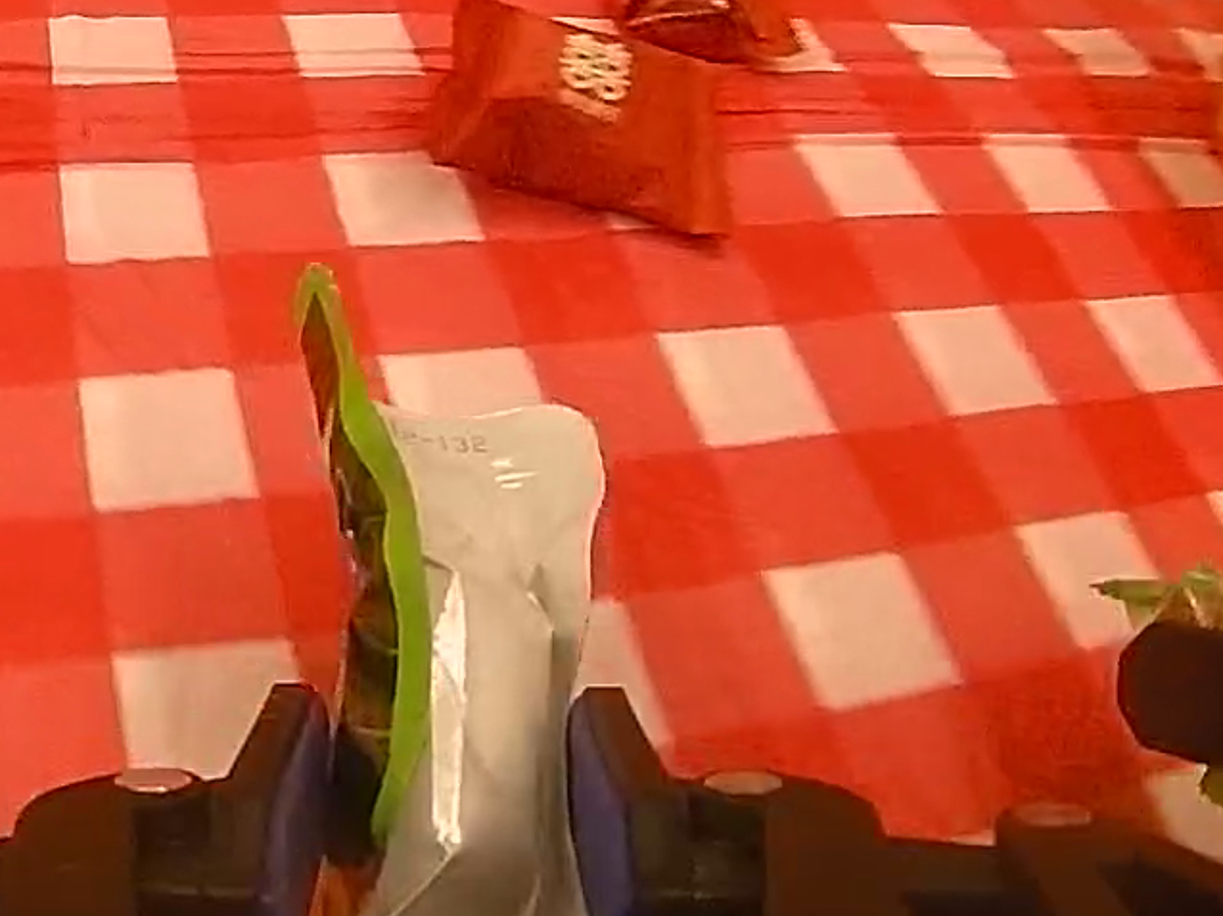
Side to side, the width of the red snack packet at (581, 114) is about 35 mm.
